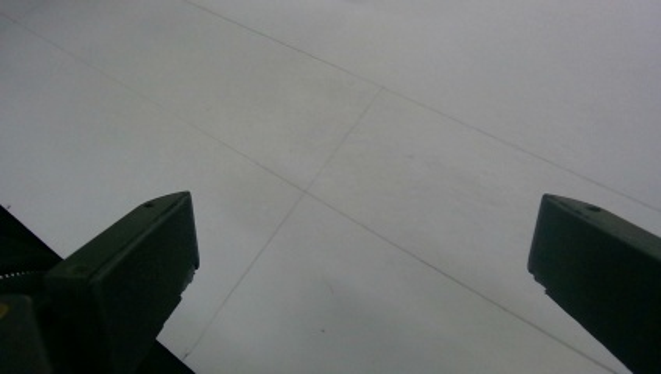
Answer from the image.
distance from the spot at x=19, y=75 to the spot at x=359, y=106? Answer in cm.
26.3cm
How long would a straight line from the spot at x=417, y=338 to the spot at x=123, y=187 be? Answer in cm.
19.4cm
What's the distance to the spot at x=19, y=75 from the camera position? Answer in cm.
25.9cm
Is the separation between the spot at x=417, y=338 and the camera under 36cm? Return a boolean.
true
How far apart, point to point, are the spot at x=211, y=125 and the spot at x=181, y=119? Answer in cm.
2.3cm
